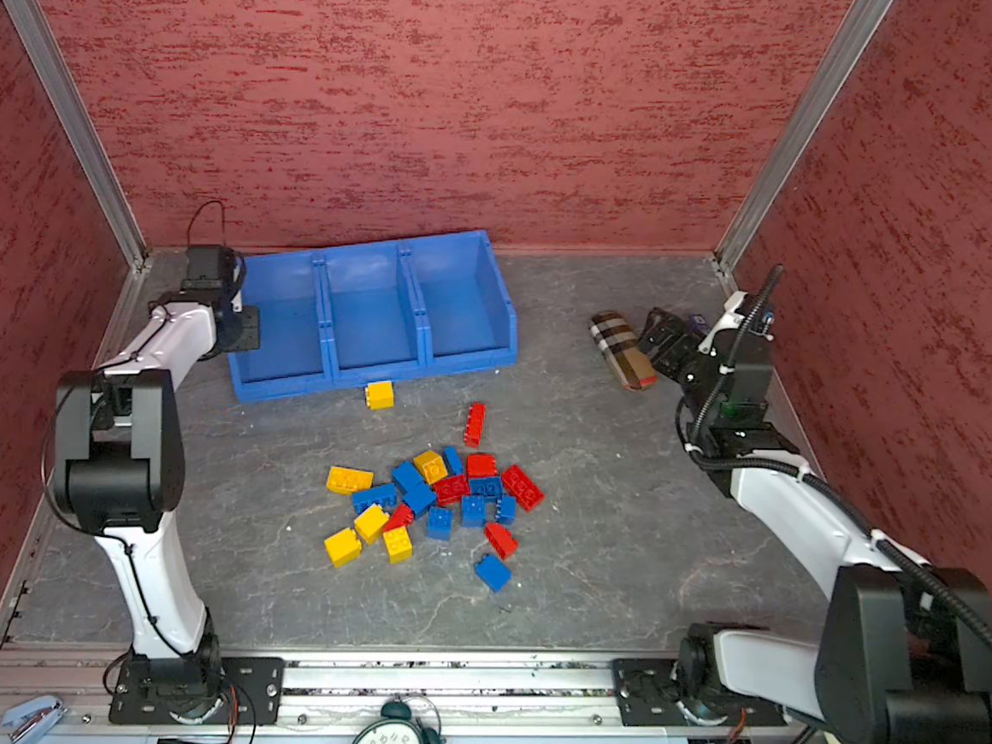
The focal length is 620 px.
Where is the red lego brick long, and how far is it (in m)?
(516, 480), 0.921 m
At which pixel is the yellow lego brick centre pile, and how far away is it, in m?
(430, 463), 0.921 m
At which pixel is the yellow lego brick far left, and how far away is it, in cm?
(346, 480), 92.5 cm
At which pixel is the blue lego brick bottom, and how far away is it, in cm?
(490, 569), 86.1 cm
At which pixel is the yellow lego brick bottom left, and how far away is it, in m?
(344, 548), 0.852 m
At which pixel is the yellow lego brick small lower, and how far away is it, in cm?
(399, 549), 83.9 cm
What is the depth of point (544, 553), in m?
0.871
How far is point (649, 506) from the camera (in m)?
0.920
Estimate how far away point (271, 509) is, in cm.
91.1
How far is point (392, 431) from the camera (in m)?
0.995
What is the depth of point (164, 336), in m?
0.631
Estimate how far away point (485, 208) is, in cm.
118.7
